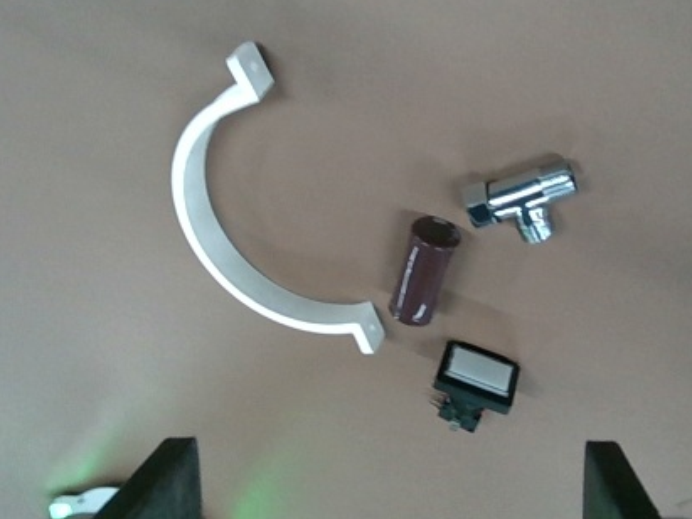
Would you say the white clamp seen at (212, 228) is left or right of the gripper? left
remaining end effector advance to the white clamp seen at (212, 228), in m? 0.255m
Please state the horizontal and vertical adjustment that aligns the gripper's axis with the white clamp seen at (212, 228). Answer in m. 0.130m to the left; 0.041m up
